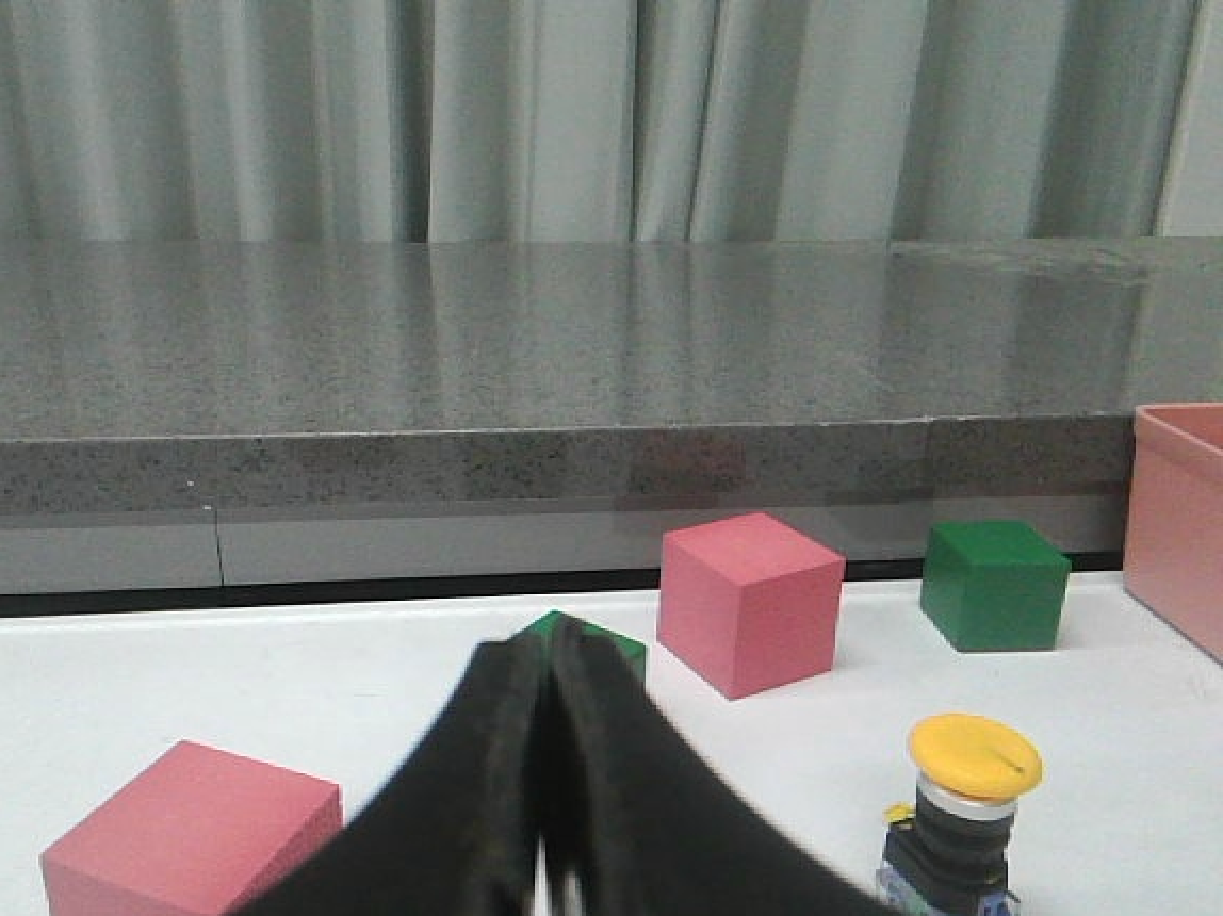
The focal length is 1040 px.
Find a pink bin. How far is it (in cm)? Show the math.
Pixel: (1172, 548)
Opposite edges: (1173, 405), (1173, 623)
Size in the image = 623 - 405 = 218 px
Actual size ≈ 11.2 cm
Depth = focal length * actual size / size in the image = 1040 * 11.2 / 218 = 53.4 cm
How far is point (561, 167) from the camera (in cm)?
112.1
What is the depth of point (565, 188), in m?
1.13
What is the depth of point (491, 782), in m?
0.08
